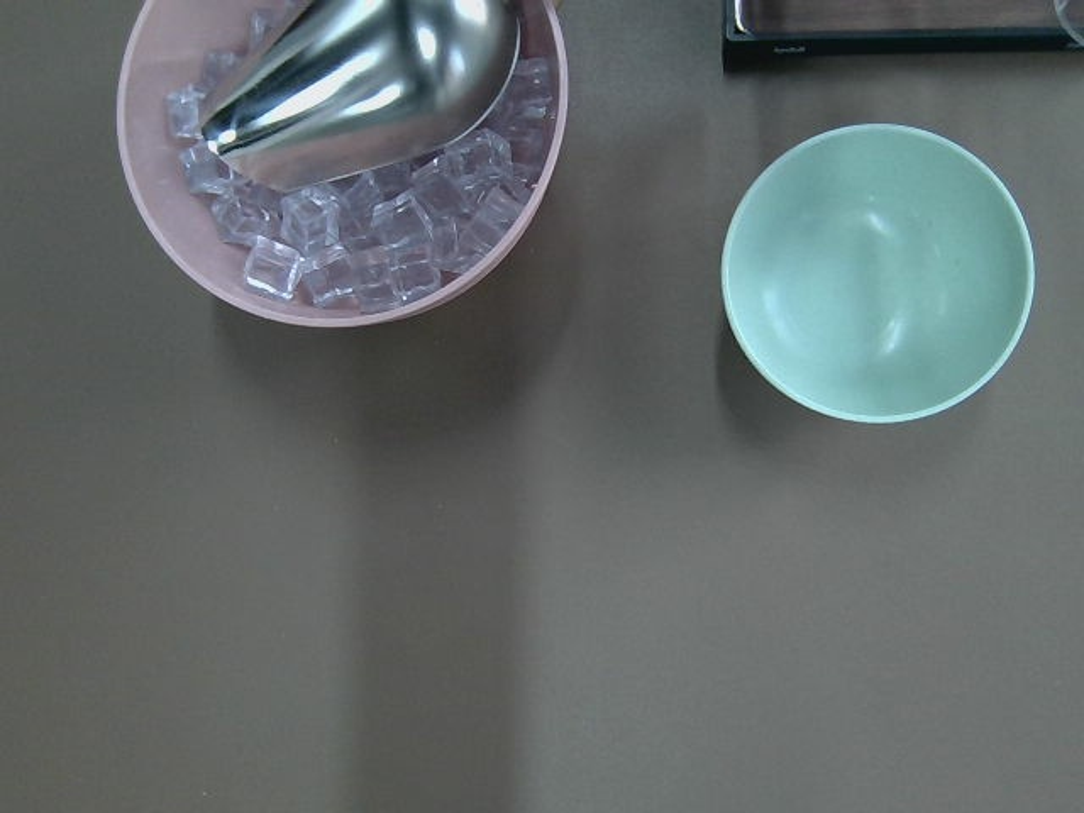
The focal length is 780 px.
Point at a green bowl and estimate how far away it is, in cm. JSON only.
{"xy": [878, 266], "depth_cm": 40.0}
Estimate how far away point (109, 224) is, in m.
0.449
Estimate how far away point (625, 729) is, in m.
0.407
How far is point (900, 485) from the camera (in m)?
0.402
